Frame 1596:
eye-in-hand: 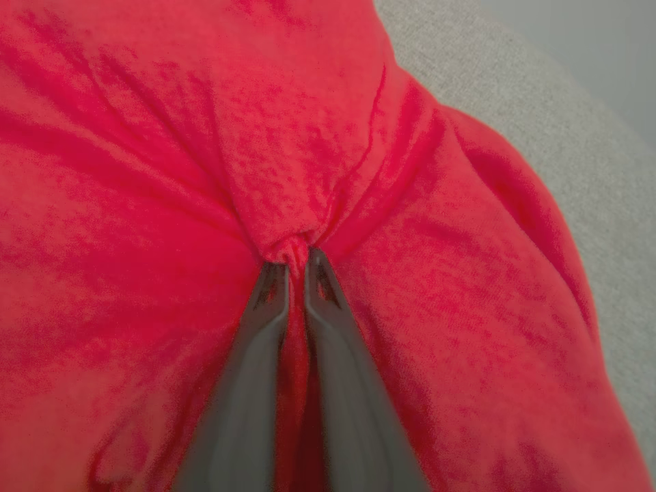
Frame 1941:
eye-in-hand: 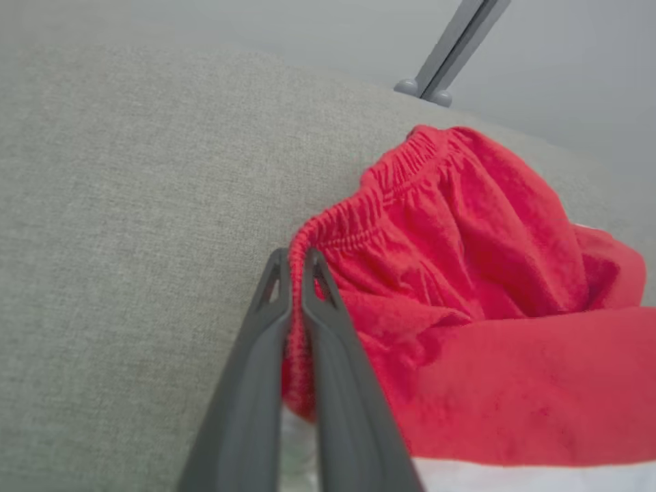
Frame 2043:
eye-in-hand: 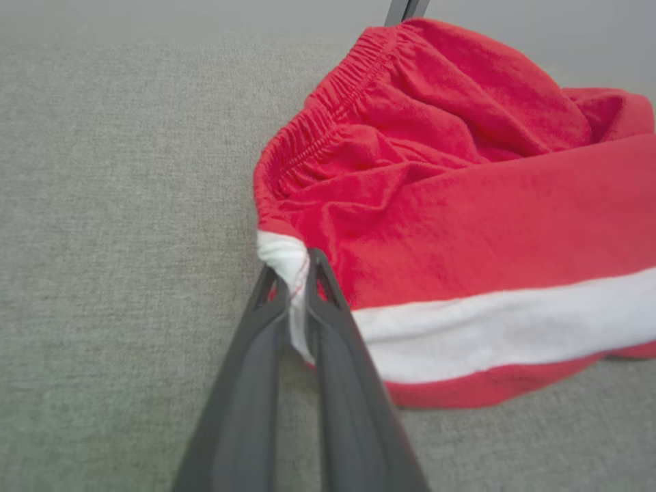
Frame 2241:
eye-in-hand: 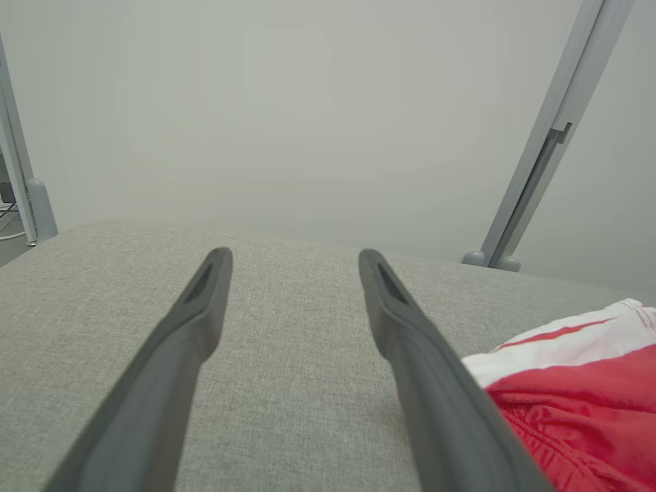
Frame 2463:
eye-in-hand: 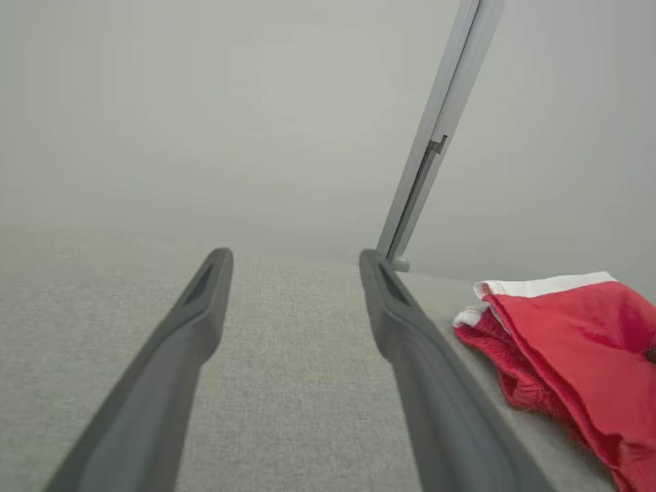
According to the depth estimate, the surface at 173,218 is 64.5 cm from the camera.
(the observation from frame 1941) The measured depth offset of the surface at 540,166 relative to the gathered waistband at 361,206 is 17.2 cm.
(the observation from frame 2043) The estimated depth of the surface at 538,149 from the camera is 17.1 cm.
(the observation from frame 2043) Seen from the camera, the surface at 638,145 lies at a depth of 15.6 cm.
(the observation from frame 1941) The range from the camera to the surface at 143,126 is 19.0 cm.
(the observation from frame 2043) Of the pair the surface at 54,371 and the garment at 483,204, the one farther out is the garment at 483,204.
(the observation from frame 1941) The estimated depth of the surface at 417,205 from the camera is 15.9 cm.
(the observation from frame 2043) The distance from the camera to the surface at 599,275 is 12.0 cm.
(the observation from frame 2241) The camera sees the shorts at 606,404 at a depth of 19.3 cm.
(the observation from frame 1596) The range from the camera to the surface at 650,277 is 14.2 cm.
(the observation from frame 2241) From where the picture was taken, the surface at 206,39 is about 53.8 cm away.
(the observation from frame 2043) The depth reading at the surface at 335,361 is 6.8 cm.
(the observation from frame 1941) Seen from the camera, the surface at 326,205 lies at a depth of 19.9 cm.
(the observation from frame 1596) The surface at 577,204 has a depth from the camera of 14.6 cm.
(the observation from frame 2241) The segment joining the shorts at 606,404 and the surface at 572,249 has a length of 58.5 cm.
